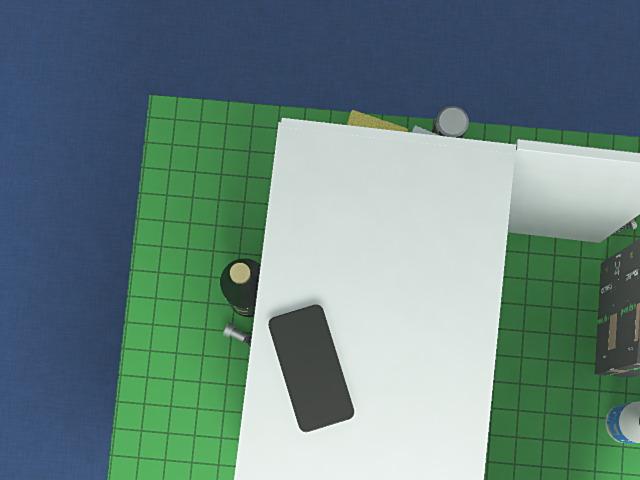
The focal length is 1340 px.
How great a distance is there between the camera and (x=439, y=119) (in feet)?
7.252

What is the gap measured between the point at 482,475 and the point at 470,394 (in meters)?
0.100

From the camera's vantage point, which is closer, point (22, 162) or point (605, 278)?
point (605, 278)

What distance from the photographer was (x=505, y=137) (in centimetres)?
234.3

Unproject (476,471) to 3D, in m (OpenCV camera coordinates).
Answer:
(0.192, 0.284, 1.649)

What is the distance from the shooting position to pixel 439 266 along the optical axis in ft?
5.537

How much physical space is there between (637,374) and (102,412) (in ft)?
4.123

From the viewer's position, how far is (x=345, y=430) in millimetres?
1656

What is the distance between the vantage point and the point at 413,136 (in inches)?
67.43

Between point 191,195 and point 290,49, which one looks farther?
point 290,49

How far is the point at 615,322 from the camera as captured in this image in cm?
215.1

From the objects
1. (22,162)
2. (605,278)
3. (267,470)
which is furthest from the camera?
(22,162)

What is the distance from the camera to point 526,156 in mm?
1743

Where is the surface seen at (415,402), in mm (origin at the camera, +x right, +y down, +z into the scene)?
(118, 201, 1662)

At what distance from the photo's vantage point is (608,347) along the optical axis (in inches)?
86.11

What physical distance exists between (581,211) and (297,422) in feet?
2.134

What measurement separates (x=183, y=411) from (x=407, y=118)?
637mm
